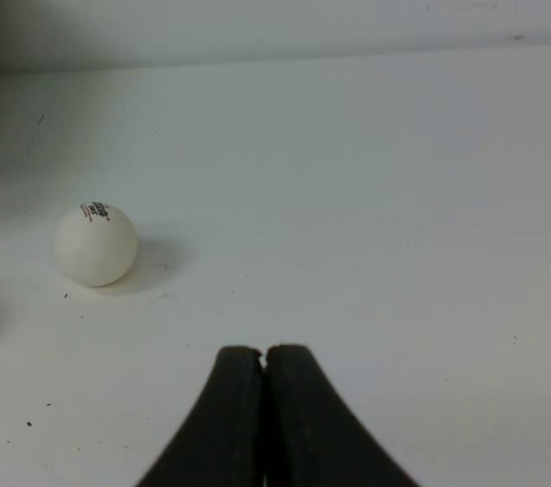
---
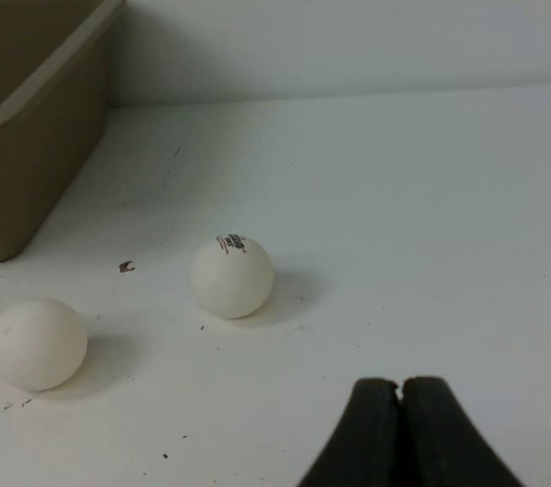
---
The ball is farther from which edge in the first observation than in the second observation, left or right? right
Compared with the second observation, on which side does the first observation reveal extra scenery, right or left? right
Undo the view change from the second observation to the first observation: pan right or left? left
